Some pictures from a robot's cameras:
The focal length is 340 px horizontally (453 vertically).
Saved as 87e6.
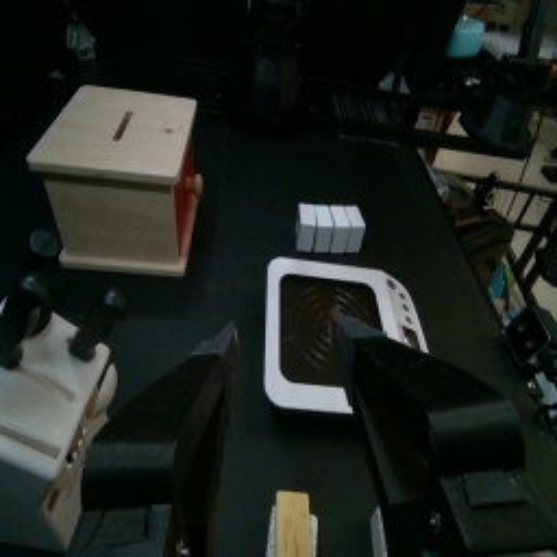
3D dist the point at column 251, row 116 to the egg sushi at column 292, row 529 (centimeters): 59.0
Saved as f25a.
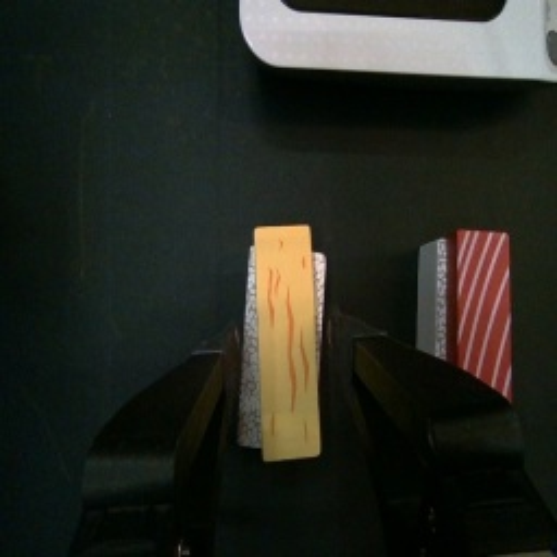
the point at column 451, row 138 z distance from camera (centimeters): 17.8
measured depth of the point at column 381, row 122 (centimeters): 17.7
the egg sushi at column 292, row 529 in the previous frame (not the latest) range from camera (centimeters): 23.5
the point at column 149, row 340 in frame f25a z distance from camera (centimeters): 16.8
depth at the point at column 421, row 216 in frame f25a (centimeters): 17.6
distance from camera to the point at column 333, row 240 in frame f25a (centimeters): 17.3
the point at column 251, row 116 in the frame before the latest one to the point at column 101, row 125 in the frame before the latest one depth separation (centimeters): 28.5
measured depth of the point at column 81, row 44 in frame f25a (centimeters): 17.1
